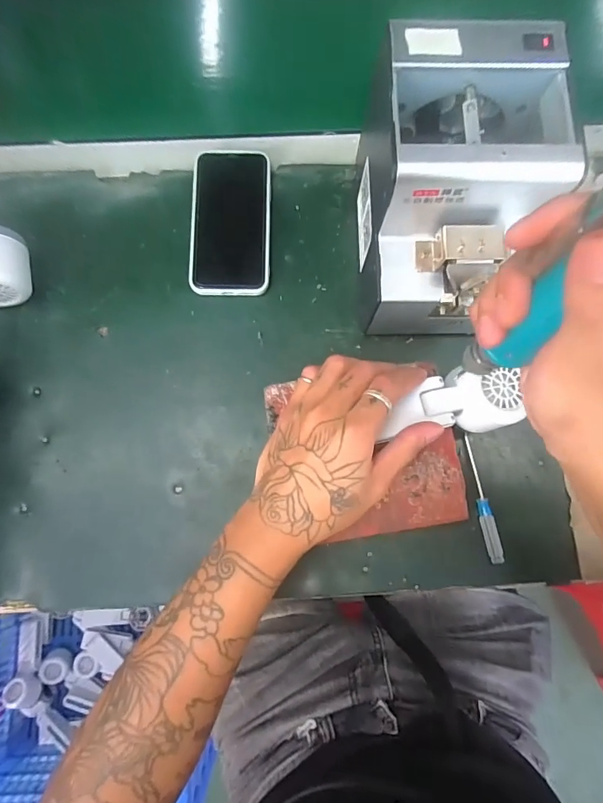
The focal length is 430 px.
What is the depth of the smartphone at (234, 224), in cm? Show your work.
Edge pixels: (231, 151), (229, 296)
Actual size across the line of sight ~ 13.8 cm
Size in pixels = sqrt((231 - 229)**2 + (296 - 151)**2) = 145 px
Depth = focal length * actual size / size in pixels = 430 * 13.8 / 145 = 40.9 cm
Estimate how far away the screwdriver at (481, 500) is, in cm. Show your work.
Edge pixels: (464, 433), (499, 564)
Actual size across the line of sight ~ 11.7 cm
Size in pixels = sqrt((499 - 464)**2 + (564 - 433)**2) = 136 px
Depth = focal length * actual size / size in pixels = 430 * 11.7 / 136 = 37.0 cm
